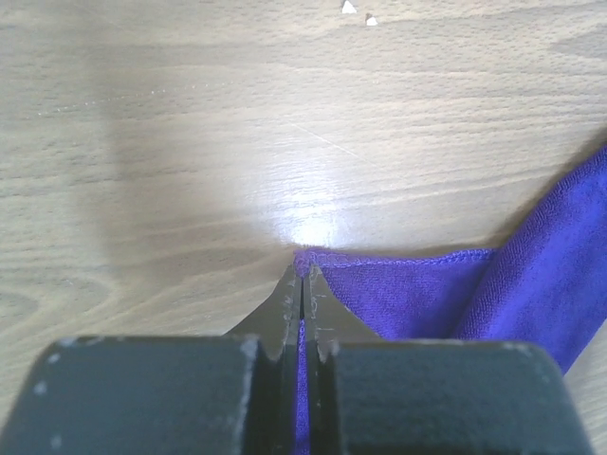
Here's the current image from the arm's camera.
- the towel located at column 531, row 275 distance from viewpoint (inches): 7.2
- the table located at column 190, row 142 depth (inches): 5.2
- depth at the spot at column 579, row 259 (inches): 7.7
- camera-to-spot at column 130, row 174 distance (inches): 5.0
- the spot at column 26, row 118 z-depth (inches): 4.6
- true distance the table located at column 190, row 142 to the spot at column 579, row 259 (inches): 8.1
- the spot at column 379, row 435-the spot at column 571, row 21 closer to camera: spot at column 379, row 435
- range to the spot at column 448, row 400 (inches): 1.2
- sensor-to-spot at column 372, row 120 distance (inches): 6.0
